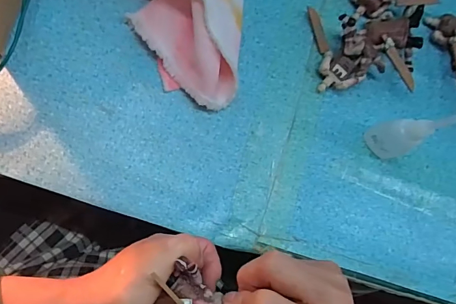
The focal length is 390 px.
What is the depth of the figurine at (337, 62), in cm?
36.9
